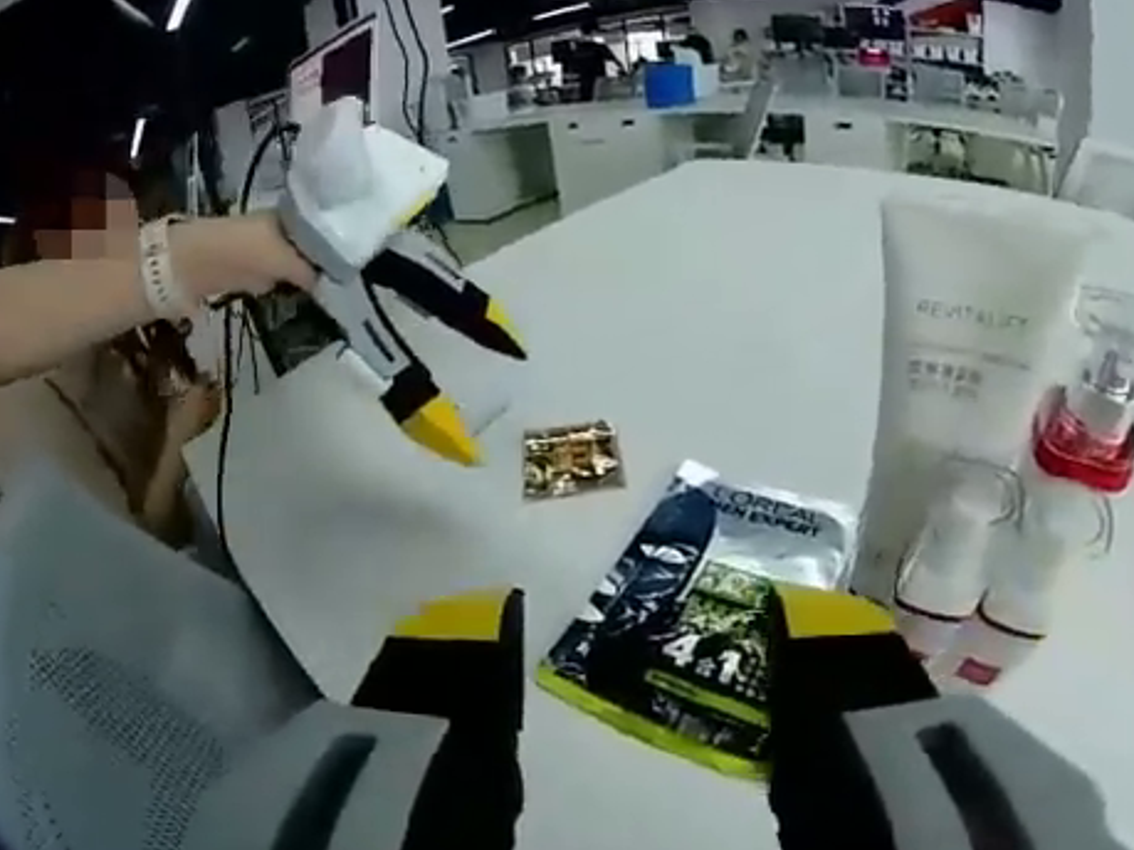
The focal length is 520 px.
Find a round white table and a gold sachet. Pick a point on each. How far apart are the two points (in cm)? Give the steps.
Round white table: pixel (727, 297), depth ≈ 50.9 cm
Gold sachet: pixel (571, 460), depth ≈ 33.1 cm
Gap across the image ≈ 18.0 cm
Depth gap = 50.9 − 33.1 = 17.8 cm
Total distance = √(gap across the image² + depth gap²) = √(18.0² + 17.8²) = 25.3 cm
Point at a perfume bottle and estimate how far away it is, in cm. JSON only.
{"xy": [1090, 423], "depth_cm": 11.0}
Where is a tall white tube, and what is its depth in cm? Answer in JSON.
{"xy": [964, 359], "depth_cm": 12.4}
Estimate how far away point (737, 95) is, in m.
2.78
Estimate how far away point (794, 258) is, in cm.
58.7
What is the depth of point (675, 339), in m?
0.45
